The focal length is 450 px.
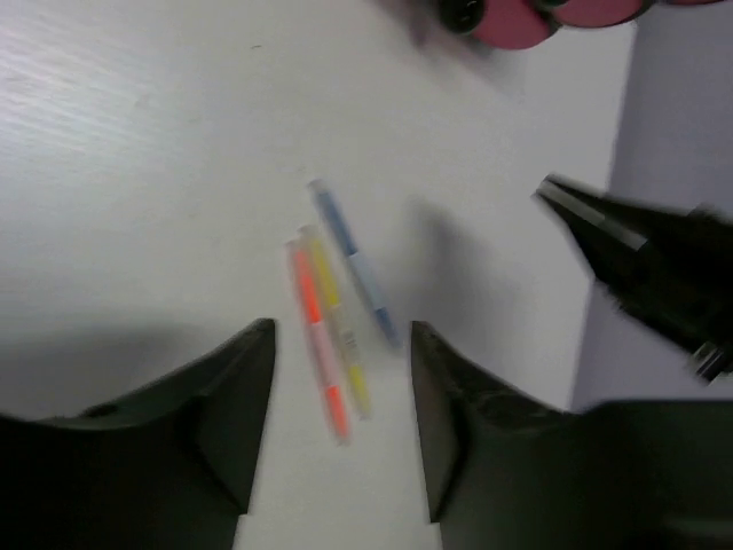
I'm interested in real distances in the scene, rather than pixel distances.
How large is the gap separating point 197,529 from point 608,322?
27.39 inches

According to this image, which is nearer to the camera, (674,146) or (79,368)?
(79,368)

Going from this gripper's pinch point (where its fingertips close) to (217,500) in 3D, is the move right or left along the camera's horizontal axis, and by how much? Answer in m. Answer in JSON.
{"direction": "left", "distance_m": 0.022}

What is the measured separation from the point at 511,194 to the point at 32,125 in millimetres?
381

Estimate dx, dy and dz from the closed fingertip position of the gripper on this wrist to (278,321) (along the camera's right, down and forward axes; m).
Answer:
(-0.041, 0.008, 0.117)

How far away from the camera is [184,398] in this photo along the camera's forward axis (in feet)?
0.267

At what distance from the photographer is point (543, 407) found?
7.7cm

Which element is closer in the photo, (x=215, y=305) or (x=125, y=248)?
(x=125, y=248)

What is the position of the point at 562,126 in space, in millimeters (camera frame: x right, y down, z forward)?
(227, -169, 494)

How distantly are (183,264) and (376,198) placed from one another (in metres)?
0.139

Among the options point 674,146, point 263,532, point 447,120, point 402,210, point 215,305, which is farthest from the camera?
point 674,146

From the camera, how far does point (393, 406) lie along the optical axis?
35.5 centimetres

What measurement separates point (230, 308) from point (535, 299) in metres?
0.378

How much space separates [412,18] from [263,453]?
0.991ft

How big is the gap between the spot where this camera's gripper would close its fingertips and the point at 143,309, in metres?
0.114

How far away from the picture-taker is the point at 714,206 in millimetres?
577

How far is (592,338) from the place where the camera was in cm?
64.9

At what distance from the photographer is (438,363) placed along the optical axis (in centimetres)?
10.2

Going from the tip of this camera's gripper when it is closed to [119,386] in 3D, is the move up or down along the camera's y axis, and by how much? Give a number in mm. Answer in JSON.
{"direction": "down", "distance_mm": 33}

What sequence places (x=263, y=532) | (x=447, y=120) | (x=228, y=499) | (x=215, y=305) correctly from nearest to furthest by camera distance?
(x=228, y=499) → (x=215, y=305) → (x=263, y=532) → (x=447, y=120)

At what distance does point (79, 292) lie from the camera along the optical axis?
191 mm

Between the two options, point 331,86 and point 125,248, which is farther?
point 331,86

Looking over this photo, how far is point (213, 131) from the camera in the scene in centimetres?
22.2

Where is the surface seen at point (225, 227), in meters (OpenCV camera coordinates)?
(-0.069, -0.027, 0.234)

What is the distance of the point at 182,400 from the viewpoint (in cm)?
8.1

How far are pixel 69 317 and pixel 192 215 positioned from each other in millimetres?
71

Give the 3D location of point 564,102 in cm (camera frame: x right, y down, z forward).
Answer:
(22.6, -19.4, 48.8)
